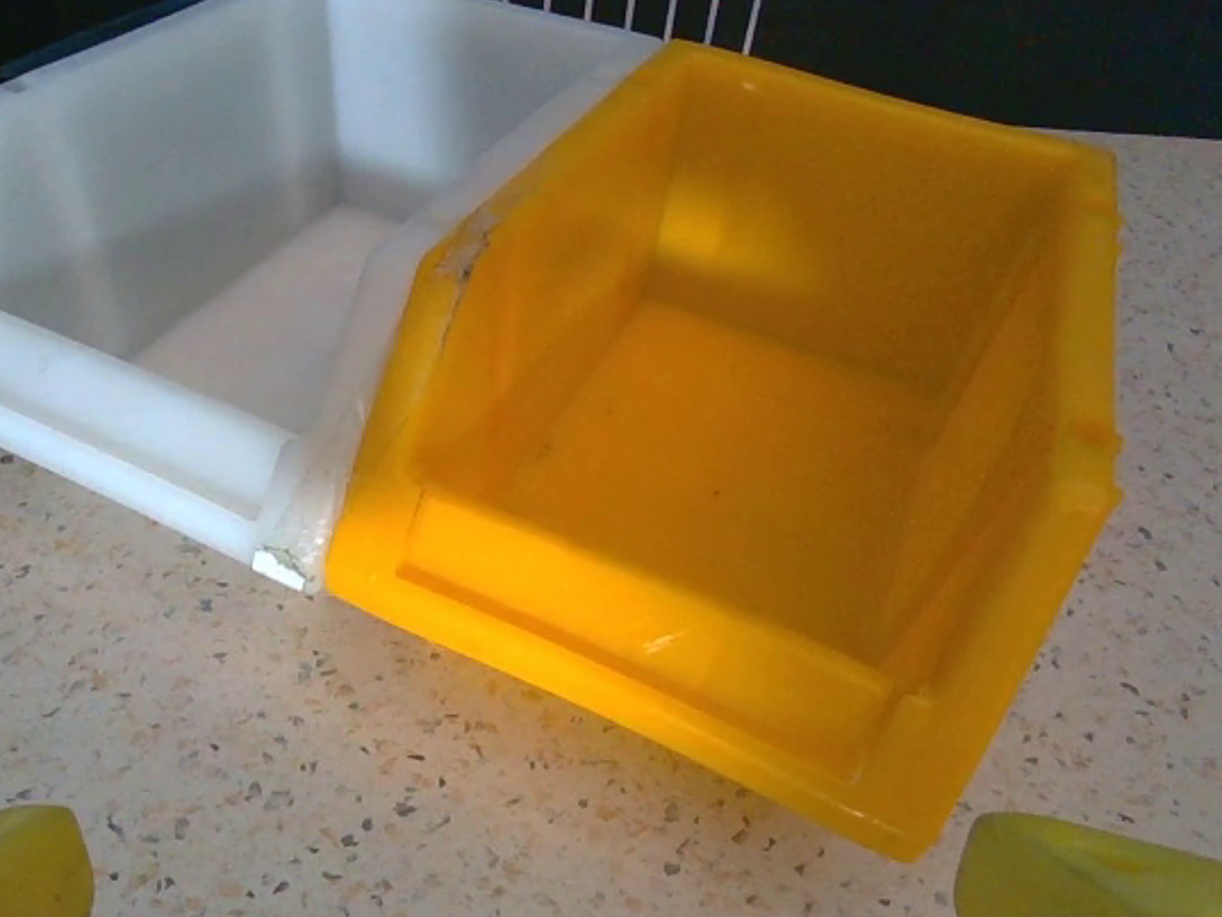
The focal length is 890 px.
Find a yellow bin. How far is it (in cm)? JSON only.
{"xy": [738, 456], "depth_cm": 24.8}
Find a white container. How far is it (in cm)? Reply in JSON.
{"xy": [176, 228], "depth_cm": 25.8}
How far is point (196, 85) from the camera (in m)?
0.243
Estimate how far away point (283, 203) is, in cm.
30.0
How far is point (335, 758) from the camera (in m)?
0.183
